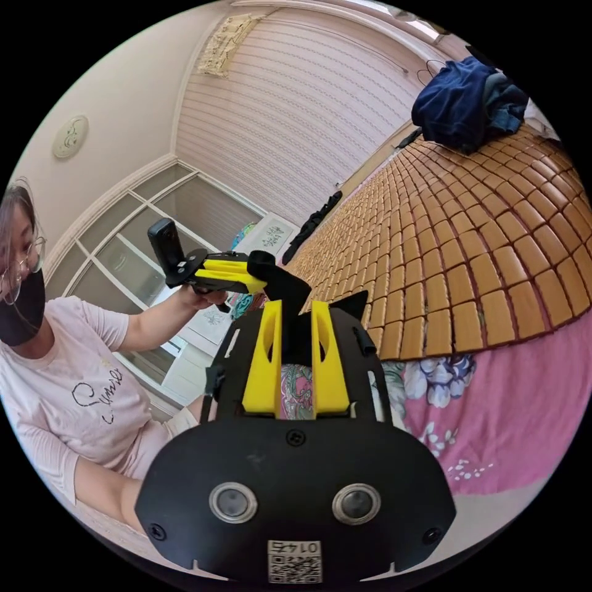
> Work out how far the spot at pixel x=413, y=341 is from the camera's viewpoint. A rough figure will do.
12 cm
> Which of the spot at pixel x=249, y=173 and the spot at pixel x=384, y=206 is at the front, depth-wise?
the spot at pixel x=384, y=206
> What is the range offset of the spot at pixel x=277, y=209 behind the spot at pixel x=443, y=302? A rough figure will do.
194 cm
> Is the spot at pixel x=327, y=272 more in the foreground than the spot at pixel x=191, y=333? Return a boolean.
true
